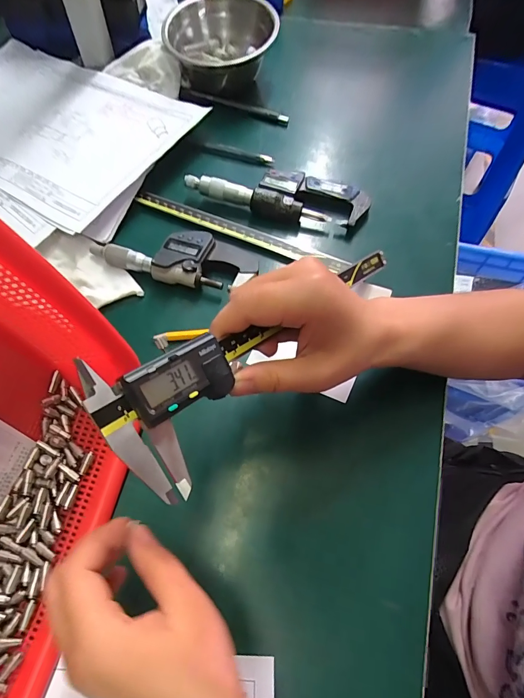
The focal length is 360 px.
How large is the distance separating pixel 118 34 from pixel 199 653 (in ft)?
2.058

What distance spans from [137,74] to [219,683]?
591 mm

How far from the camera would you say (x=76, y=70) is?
0.499 metres

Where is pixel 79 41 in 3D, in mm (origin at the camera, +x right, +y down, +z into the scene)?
(-213, -334, 476)

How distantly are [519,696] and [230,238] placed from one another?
410mm

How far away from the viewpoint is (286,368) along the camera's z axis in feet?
0.698

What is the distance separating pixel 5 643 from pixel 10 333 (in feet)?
0.679

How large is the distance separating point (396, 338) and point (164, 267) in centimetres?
21.0

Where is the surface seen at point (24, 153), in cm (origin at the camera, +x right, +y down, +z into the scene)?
(-26.1, -20.1, 42.1)

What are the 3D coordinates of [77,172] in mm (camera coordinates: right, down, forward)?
(-196, -173, 406)

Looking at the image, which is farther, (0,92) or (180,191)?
(0,92)

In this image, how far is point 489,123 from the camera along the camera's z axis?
1430 millimetres

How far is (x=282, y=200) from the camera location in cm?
39.0

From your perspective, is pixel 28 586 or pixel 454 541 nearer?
pixel 28 586

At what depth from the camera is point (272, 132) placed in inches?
18.50

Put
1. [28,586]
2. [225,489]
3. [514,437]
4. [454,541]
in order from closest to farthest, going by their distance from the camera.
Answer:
[28,586] → [454,541] → [225,489] → [514,437]

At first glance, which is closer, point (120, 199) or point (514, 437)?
point (120, 199)

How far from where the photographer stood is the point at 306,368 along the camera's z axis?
0.704 ft

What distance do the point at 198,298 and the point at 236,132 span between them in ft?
0.736

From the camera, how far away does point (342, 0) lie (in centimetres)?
62.5

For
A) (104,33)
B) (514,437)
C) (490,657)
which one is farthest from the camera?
(514,437)

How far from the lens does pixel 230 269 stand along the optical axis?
0.359 m

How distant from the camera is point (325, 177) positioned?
0.434 m
